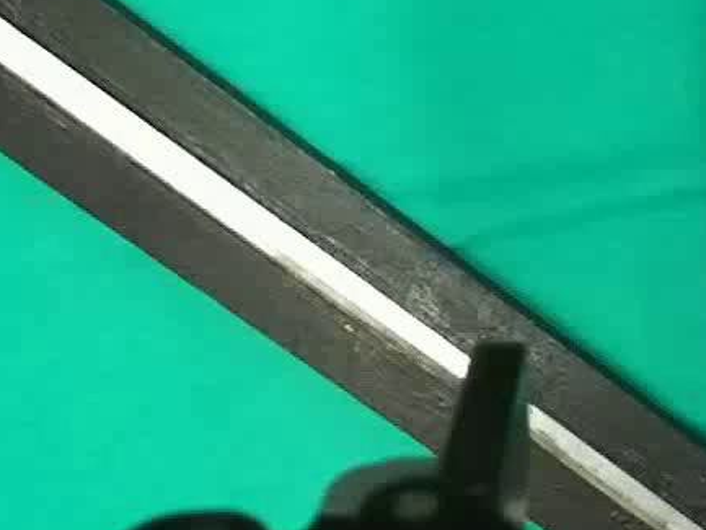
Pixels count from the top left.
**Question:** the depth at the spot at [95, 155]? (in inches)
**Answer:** About 19.2 in.

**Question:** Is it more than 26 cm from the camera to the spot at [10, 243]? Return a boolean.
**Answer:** True

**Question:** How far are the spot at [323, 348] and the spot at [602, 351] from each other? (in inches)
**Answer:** About 4.4 in.

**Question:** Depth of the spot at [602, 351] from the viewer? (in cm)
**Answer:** About 49.0 cm.

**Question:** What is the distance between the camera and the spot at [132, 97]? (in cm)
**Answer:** About 47.9 cm.

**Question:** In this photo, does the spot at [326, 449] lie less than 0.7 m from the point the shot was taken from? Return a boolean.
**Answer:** True

